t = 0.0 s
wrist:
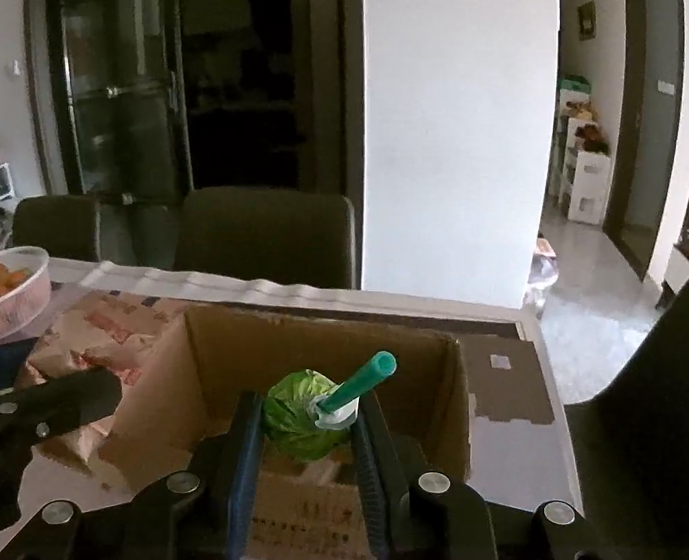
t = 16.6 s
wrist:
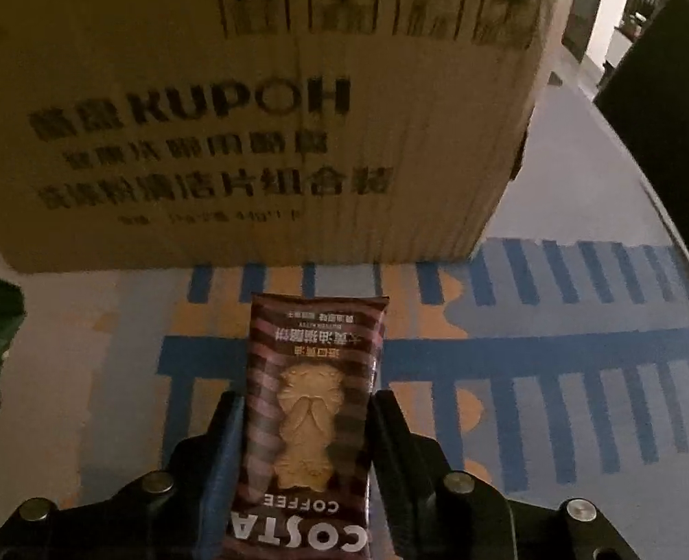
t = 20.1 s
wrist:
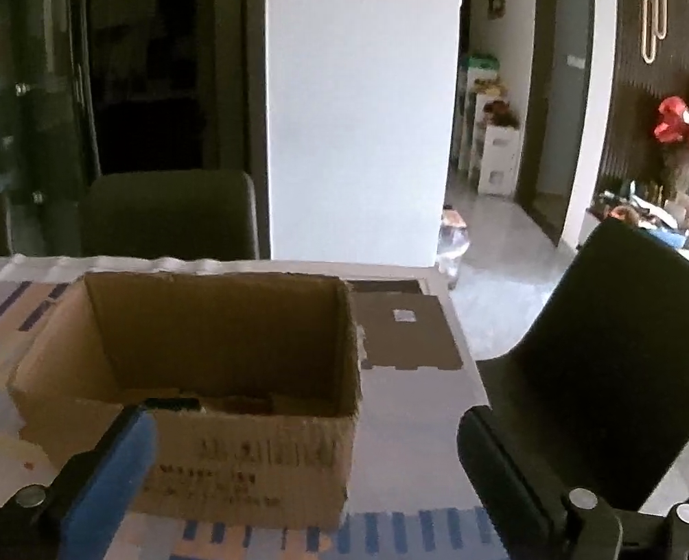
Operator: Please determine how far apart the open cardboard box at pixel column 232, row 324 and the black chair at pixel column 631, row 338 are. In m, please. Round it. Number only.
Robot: 0.6
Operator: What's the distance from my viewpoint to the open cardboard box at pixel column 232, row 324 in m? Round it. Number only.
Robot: 0.4
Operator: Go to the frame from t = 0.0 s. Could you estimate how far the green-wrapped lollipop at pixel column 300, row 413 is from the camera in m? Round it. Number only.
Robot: 0.1
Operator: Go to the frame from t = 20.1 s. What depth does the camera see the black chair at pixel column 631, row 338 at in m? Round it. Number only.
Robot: 0.5
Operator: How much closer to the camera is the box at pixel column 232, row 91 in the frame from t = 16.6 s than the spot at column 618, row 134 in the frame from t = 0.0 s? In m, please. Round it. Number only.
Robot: 2.6
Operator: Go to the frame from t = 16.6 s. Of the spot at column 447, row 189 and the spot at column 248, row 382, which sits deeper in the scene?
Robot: spot at column 447, row 189
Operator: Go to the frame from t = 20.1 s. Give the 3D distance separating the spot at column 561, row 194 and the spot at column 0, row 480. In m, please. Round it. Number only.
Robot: 3.4
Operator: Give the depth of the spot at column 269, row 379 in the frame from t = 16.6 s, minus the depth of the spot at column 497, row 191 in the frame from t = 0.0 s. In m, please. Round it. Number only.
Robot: -1.2
